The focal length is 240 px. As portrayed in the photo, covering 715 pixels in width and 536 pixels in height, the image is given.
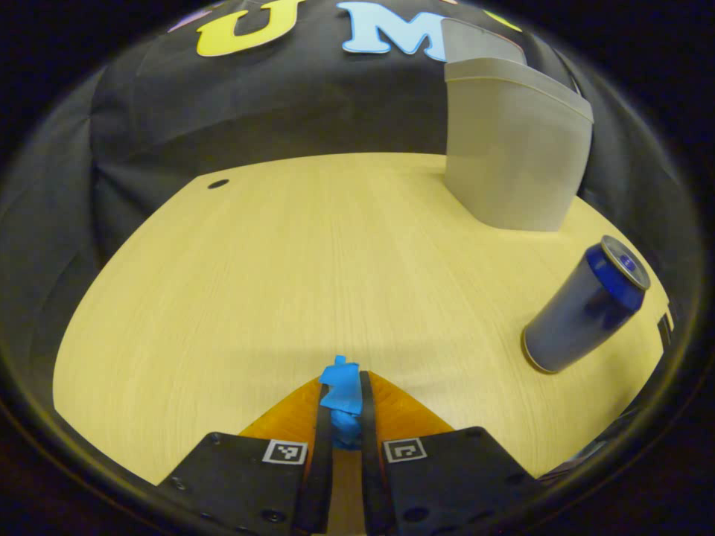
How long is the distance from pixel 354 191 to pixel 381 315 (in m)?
0.278

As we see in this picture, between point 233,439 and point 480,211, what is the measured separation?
377 mm

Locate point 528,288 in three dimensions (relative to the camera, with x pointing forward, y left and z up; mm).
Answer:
(215, -191, -24)

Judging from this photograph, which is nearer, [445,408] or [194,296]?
[445,408]

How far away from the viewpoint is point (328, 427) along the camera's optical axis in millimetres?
77

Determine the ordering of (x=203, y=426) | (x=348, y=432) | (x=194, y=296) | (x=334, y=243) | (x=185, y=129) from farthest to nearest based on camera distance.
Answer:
(x=185, y=129)
(x=334, y=243)
(x=194, y=296)
(x=203, y=426)
(x=348, y=432)

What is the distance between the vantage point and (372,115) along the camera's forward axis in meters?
0.543

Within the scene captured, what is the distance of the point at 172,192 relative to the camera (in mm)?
615

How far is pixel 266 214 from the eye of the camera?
0.338 metres

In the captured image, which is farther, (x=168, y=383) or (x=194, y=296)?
(x=194, y=296)

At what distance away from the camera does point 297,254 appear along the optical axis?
262mm

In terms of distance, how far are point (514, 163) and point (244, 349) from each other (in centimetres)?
37.2

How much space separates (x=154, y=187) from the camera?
57.5 cm

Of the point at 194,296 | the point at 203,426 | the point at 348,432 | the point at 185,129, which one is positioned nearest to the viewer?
the point at 348,432

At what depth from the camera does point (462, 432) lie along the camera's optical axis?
6.1cm

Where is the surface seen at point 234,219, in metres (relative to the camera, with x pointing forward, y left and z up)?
(0.332, 0.191, 0.087)

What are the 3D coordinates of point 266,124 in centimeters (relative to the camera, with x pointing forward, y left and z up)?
(52.6, 24.9, 46.7)

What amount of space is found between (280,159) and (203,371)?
66.6cm

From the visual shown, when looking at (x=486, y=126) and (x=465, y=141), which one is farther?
(x=465, y=141)

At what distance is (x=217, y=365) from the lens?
15.5 cm

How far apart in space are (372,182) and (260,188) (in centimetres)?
22.3

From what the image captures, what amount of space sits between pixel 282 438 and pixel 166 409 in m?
0.148

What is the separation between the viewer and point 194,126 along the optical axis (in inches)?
18.46
